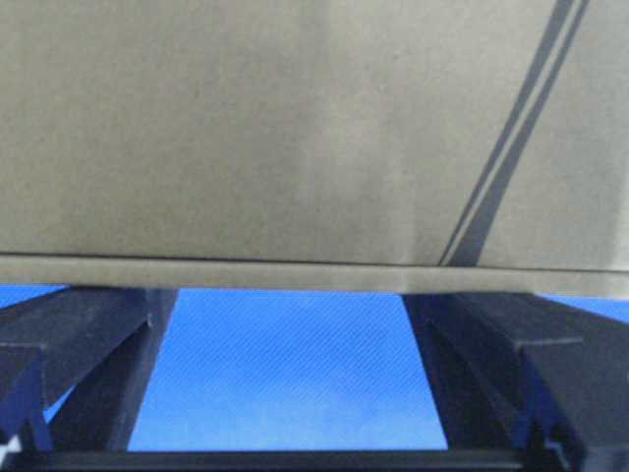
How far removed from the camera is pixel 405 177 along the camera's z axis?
0.101 meters

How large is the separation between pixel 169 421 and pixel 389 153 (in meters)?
0.142

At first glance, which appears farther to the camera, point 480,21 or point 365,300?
point 365,300

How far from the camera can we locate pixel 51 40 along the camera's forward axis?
10.7cm

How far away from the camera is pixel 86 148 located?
115 mm

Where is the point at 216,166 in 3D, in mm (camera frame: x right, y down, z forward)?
(-16, -12, 117)

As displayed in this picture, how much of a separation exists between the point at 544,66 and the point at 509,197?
0.081 ft

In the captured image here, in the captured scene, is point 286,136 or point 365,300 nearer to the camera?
point 286,136

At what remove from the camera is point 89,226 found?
0.118 metres

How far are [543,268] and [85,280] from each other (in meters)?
0.088

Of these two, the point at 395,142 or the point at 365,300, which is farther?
the point at 365,300

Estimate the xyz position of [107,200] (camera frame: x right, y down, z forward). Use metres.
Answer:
(-0.037, -0.006, 0.117)

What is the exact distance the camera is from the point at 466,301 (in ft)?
0.359

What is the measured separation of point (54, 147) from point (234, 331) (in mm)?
99

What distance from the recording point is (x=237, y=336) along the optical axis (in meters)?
0.199

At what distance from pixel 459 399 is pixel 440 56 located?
6.4 centimetres

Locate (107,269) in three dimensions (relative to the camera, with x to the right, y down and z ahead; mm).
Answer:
(-37, 7, 118)

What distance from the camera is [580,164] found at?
119mm

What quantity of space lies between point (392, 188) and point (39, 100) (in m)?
0.059

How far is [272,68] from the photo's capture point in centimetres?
10.2

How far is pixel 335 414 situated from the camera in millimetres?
204
